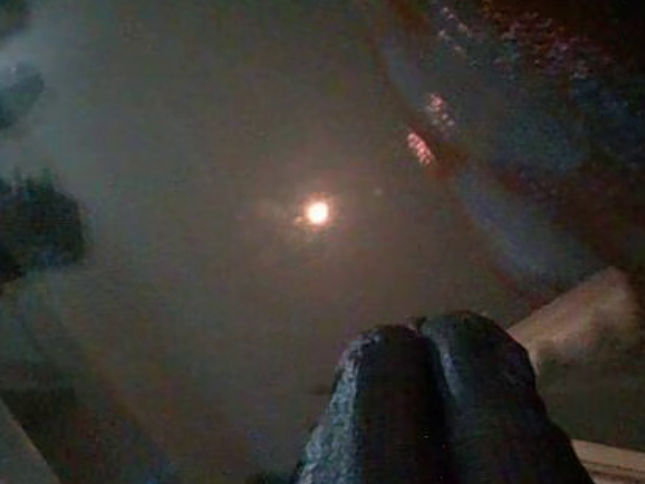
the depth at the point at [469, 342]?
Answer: Approximately 0.081 meters.
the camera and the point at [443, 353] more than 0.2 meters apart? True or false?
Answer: False.
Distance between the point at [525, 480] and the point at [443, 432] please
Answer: I get 0.012 meters.
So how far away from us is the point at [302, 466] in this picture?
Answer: Its depth is about 0.068 meters.
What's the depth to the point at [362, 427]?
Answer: Maybe 0.066 meters.
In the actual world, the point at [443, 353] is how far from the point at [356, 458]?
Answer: 0.024 meters
